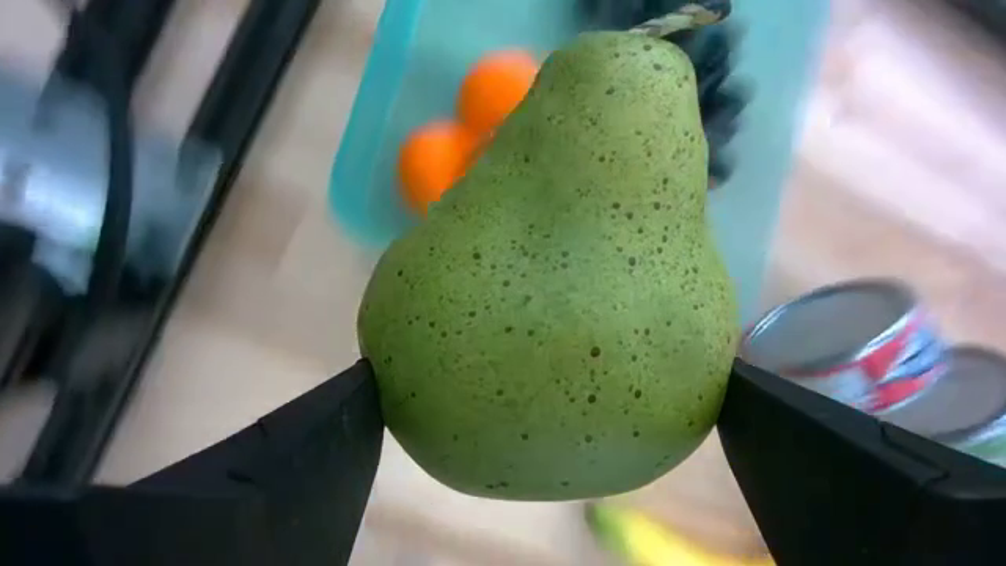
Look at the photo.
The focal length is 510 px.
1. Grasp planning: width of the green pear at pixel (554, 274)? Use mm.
I'd estimate 63 mm.
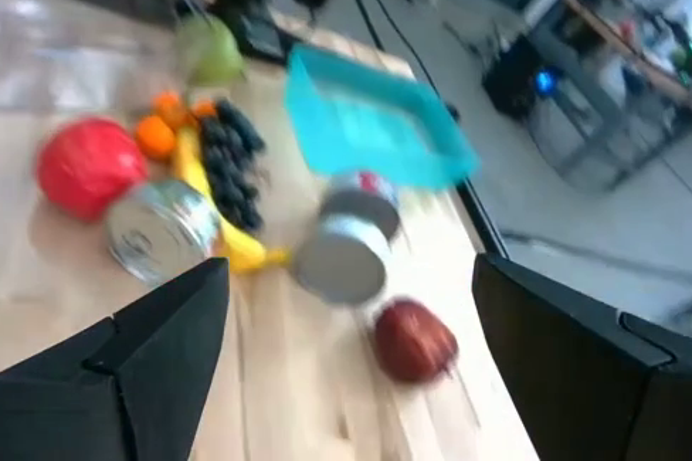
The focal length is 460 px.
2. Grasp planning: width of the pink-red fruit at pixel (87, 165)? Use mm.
I'd estimate 77 mm.
